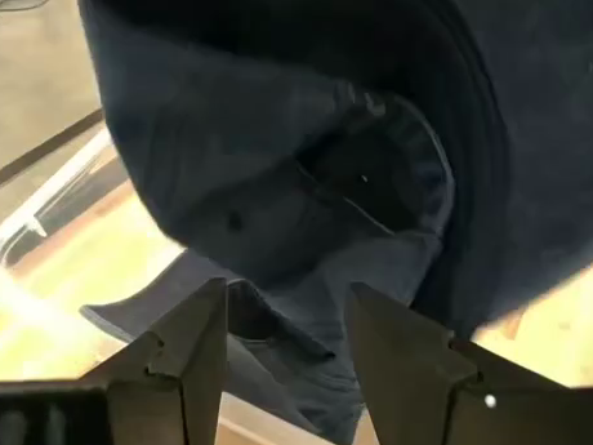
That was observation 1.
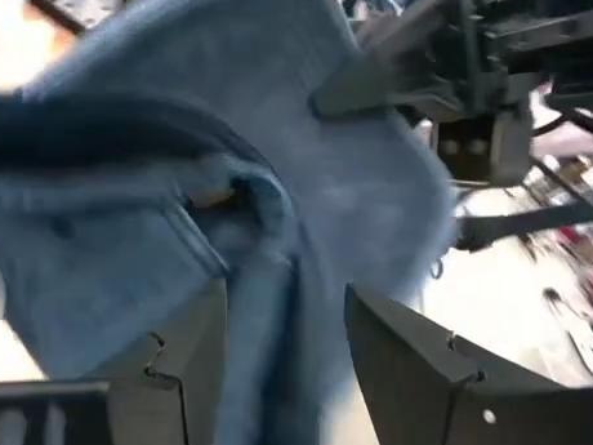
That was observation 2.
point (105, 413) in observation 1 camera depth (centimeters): 3
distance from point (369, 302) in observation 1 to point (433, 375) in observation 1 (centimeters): 3
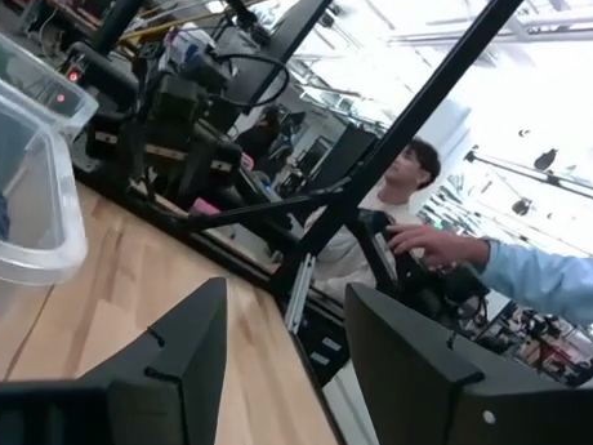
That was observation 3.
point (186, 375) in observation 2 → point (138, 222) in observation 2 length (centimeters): 14
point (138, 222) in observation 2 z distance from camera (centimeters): 18
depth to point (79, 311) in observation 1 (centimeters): 32
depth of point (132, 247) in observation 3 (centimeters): 58
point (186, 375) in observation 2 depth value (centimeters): 6
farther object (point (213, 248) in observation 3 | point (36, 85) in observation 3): point (213, 248) in observation 3
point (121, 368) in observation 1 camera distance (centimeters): 6
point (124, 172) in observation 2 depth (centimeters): 18
